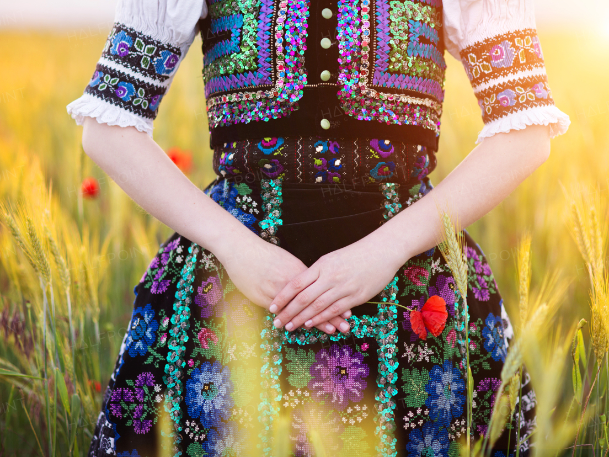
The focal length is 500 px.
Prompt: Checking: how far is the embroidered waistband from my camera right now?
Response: about 59.9 cm

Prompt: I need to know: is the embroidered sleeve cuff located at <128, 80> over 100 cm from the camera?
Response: nope

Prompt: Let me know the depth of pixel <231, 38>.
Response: about 60.2 cm

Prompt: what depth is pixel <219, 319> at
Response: about 58.9 cm

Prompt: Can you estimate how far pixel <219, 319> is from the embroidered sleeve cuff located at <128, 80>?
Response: about 29.9 cm

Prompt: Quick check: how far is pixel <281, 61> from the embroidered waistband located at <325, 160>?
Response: about 12.6 cm

